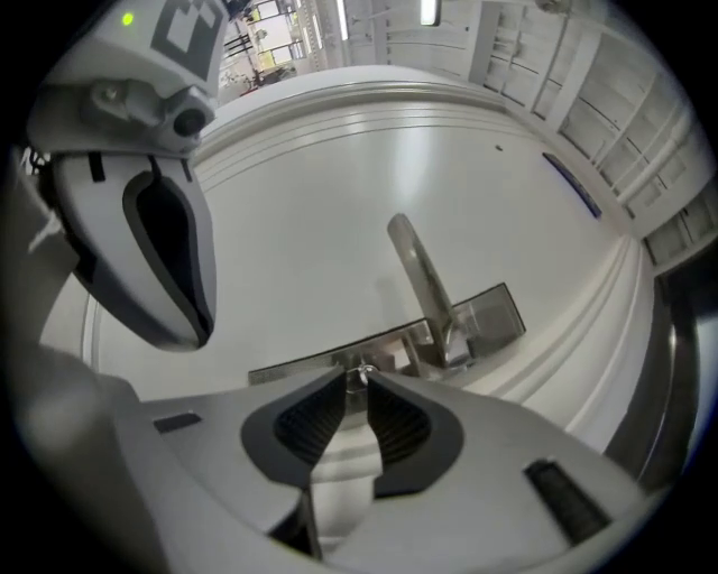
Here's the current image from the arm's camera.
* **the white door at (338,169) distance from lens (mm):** 273
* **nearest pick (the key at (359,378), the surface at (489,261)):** key at (359,378)
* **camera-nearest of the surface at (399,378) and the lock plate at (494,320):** surface at (399,378)
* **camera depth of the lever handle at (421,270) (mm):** 126
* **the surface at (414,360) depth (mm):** 150
